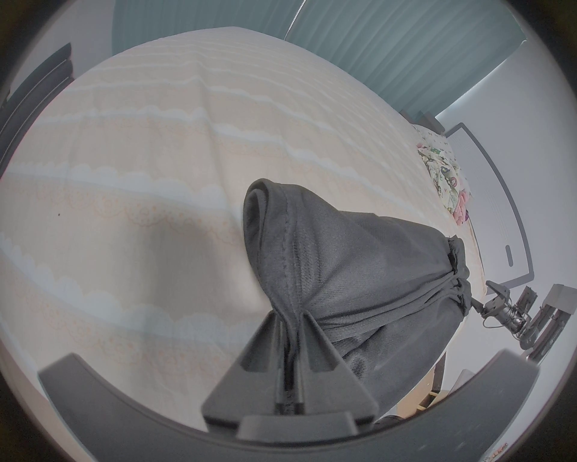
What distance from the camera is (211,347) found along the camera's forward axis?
6.4cm

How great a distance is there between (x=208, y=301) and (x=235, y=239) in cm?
3.8

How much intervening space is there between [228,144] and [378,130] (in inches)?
15.01

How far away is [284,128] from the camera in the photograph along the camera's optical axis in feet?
0.487

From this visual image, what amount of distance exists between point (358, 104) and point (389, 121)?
0.239m

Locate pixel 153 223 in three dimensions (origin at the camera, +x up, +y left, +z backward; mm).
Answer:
(4, 76, -72)

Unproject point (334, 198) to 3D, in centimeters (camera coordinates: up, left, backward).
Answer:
(3.1, -4.4, -14.0)

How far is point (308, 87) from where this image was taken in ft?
0.774

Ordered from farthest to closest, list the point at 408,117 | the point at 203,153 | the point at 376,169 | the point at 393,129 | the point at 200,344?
the point at 408,117
the point at 393,129
the point at 376,169
the point at 203,153
the point at 200,344

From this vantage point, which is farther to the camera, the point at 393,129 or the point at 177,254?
the point at 393,129

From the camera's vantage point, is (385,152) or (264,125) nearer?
(264,125)

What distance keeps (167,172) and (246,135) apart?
74mm

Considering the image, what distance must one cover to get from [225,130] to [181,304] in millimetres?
134

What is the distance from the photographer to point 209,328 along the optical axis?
6.8 cm

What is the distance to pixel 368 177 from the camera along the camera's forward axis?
18.6 cm

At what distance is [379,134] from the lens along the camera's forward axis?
0.980 ft

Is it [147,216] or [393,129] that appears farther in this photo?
[393,129]

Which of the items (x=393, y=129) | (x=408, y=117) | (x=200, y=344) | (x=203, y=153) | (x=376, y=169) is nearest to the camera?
(x=200, y=344)

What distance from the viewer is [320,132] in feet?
0.573

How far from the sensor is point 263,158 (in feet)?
0.399

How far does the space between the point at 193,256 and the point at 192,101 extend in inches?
6.10

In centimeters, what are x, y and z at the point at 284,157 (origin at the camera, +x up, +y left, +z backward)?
(6.6, 0.3, -13.2)

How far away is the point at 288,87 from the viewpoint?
20.0cm
